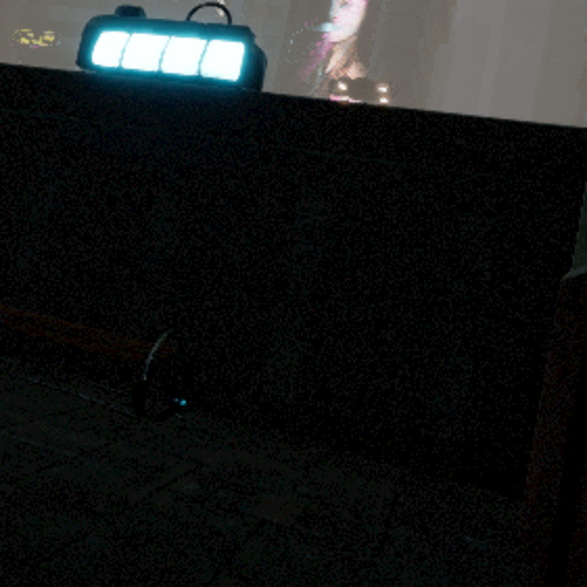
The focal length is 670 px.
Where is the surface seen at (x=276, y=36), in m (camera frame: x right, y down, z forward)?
(-1.73, -25.06, 62.05)

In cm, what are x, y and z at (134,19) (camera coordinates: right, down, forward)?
(-109, -189, 432)

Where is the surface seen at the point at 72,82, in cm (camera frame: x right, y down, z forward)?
(-155, -149, 442)

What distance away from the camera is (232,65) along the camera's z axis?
4091mm

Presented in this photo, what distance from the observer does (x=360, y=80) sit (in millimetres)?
42420

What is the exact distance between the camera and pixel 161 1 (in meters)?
63.2

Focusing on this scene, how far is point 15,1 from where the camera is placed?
2621 inches

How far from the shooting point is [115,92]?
4.34 m

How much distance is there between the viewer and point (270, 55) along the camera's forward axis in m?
62.1

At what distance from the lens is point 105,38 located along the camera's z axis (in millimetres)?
4344

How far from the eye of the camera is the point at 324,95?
7716cm

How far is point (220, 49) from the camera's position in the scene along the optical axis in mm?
4149
